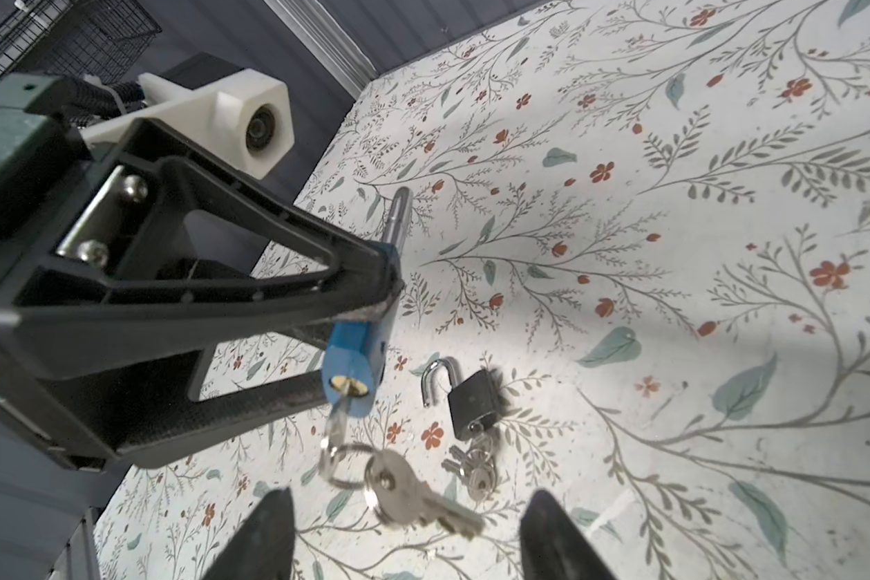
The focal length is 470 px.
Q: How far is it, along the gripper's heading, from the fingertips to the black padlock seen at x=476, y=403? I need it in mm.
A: Roughly 144 millimetres ahead of the tips.
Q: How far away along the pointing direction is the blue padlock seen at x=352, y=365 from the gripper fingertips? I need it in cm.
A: 3 centimetres or so.
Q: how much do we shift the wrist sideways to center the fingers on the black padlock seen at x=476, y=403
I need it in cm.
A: I'd say 4 centimetres to the right.
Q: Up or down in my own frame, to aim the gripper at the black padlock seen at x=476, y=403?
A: You'd move down.
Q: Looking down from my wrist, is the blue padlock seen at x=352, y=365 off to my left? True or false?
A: true
